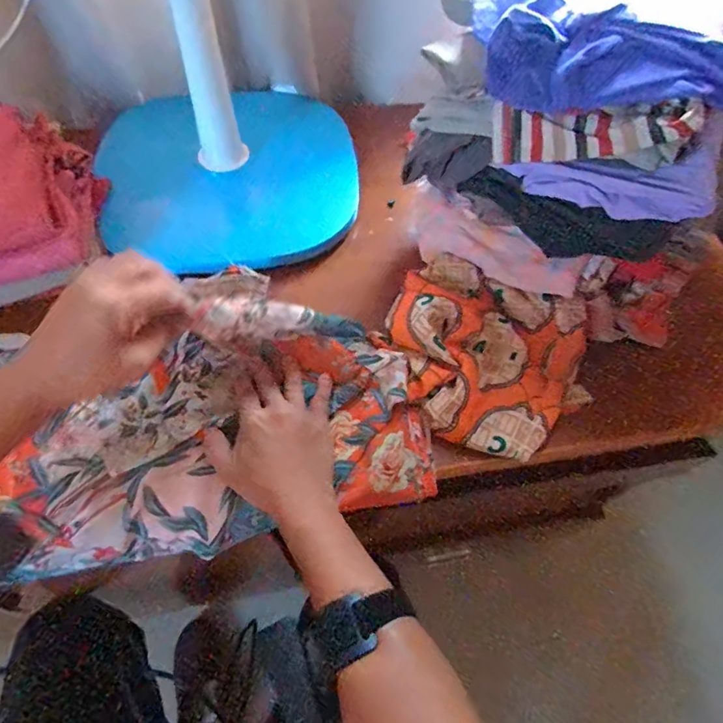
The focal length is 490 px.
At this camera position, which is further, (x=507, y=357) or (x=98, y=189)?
(x=98, y=189)

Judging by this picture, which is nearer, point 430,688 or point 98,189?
point 430,688

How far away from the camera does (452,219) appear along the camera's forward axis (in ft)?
1.63

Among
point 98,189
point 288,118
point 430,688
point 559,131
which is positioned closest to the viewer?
point 430,688

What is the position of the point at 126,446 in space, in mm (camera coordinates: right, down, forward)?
(-203, 74, 424)

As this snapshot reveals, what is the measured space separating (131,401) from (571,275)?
421mm

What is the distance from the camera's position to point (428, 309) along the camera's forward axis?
0.44m

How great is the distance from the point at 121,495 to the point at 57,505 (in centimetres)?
4.8

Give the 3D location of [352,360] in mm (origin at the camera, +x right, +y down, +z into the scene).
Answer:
(-8, -1, 451)

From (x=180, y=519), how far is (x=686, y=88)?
0.49 m

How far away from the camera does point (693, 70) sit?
0.32 m

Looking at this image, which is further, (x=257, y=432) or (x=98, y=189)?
(x=98, y=189)

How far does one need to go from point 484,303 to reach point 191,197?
1.193 ft

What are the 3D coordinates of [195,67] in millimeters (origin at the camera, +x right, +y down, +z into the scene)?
(-167, -296, 494)

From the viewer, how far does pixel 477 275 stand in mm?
483

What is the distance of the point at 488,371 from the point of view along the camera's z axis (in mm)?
450

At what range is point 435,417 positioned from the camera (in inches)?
16.71

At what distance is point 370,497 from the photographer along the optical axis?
415 millimetres

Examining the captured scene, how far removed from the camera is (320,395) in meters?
0.44

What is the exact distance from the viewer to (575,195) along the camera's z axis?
0.41 meters

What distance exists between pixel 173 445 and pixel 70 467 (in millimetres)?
85

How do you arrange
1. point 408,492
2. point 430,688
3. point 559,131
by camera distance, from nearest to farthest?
1. point 430,688
2. point 559,131
3. point 408,492

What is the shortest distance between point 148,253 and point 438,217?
31.8 cm
